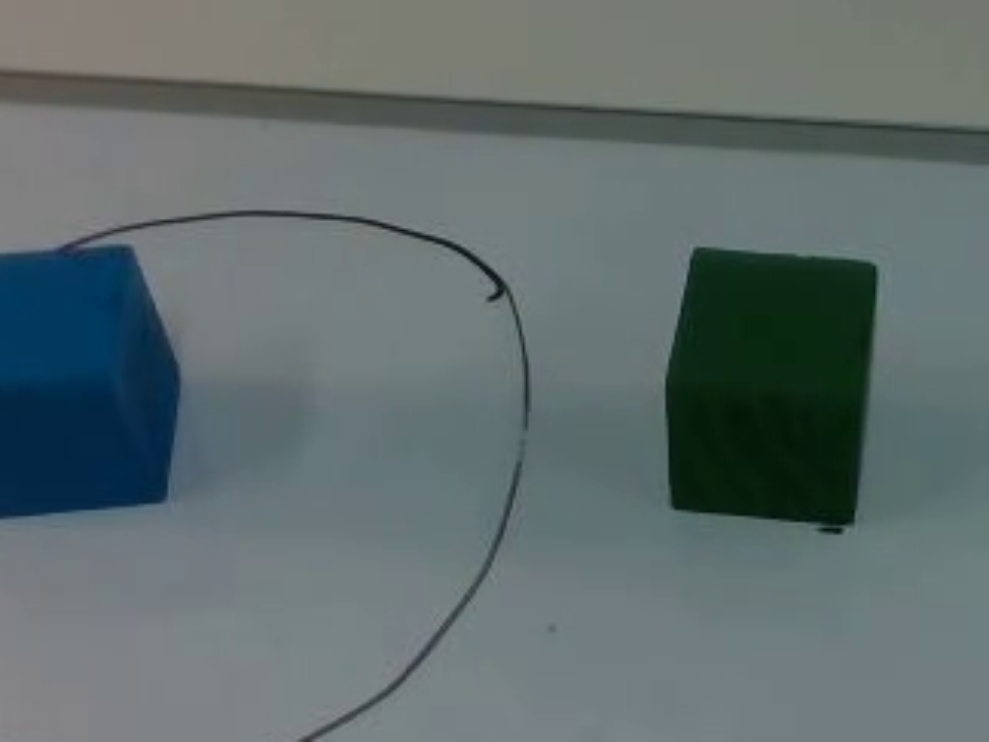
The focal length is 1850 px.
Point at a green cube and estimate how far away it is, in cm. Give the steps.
Position in the image: (767, 383)
Edges: (754, 516), (781, 255)
Span in the image = √((781 − 754)² + (516 − 255)²) = 262 px
Actual span ≈ 6.8 cm
Distance = focal length × actual span / span in the image = 1850 × 6.8 / 262 = 48.0 cm
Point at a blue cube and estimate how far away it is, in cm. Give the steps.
Position in the image: (50, 377)
Edges: (28, 251), (54, 513)
Span in the image = √((54 − 28)² + (513 − 251)²) = 263 px
Actual span ≈ 6.7 cm
Distance = focal length × actual span / span in the image = 1850 × 6.7 / 263 = 47.1 cm
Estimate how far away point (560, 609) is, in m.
0.469
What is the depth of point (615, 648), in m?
0.460
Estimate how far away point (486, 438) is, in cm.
50.8
